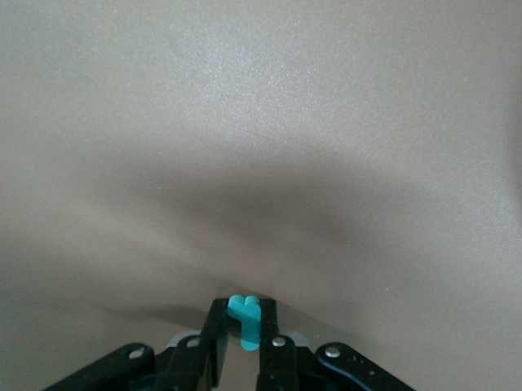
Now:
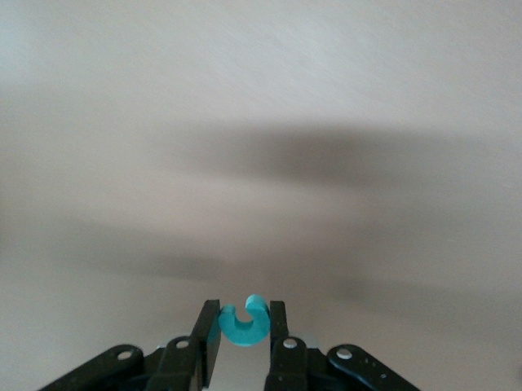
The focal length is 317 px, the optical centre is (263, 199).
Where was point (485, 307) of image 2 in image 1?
out of view
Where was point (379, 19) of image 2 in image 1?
[291, 60]
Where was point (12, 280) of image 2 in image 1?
out of view
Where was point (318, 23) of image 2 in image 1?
[222, 37]
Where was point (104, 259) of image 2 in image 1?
out of view
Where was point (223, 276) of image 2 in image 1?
[21, 313]
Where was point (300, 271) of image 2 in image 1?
[126, 330]
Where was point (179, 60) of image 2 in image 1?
[32, 14]
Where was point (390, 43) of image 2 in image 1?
[296, 91]
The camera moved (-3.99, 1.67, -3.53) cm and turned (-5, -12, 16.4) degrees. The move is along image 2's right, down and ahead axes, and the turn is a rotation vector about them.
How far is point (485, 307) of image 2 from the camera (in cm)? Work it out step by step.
Match in image 1: out of view, so can't triangulate
Estimated depth ≈ 20.1 cm
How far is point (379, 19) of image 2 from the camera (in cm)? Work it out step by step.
Match in image 1: (291, 60)
Lens distortion: small
Without the rotation = (291, 60) rotated by (5, 12, -16.4) degrees = (314, 9)
Shift in x = 314 − 379 = -65 px
Pixels from centre = 314 − 263 = 51 px
Depth = (focal length × move right − pixels from centre × move ahead) / shift = (317 × (-3.99) − 51 × (-3.53)) / (-65) = (-1264.83 − (-180.03)) / (-65) = -1084.8 / (-65) = 16.7 cm
